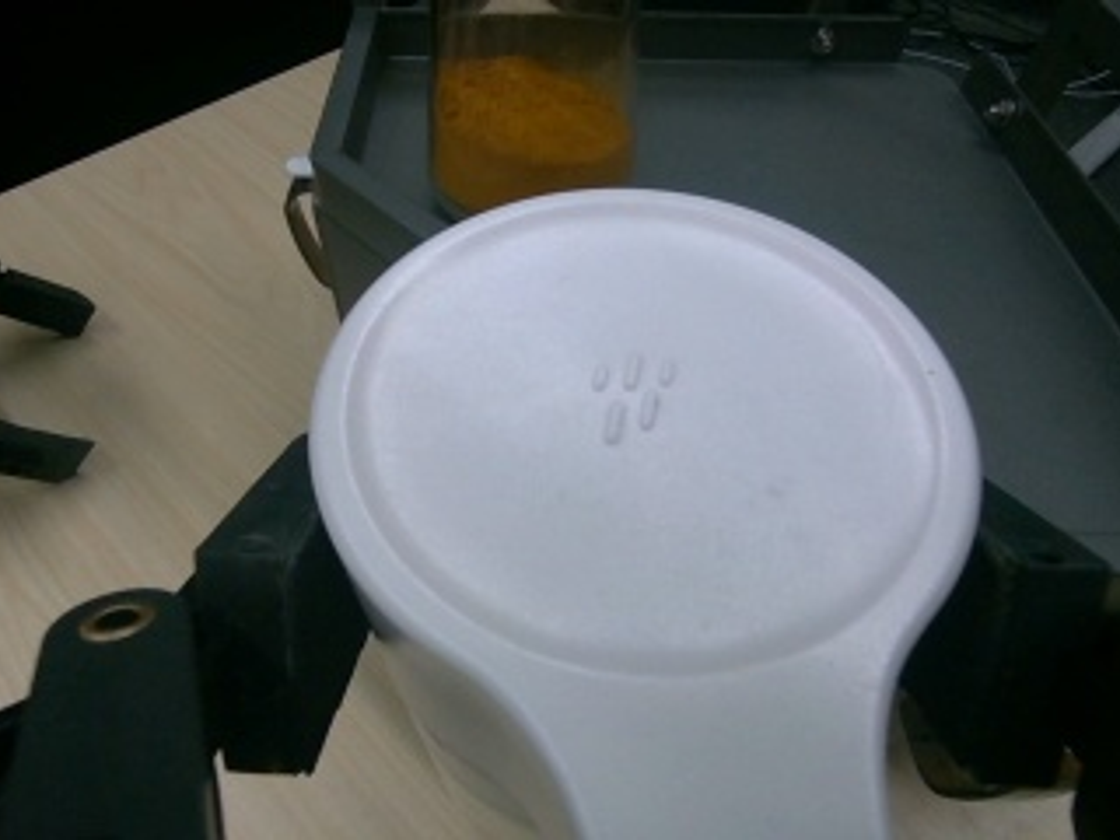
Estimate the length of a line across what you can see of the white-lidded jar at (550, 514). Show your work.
Physical size ≈ 6.0 cm
Edges: (320, 514), (978, 514)
Size in pixels = 978 − 320 = 658 px
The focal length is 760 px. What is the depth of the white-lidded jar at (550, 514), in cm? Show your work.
Distance = focal length × physical size ÷ size in pixels = 760 × 6.0 ÷ 658 = 6.9 cm
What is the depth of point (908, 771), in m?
0.27
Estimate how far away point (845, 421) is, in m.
0.07
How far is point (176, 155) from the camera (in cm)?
48.9
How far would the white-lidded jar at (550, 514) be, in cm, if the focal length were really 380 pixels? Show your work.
Distance = focal length × physical size ÷ size in pixels = 380 × 6.0 ÷ 658 = 3.5 cm
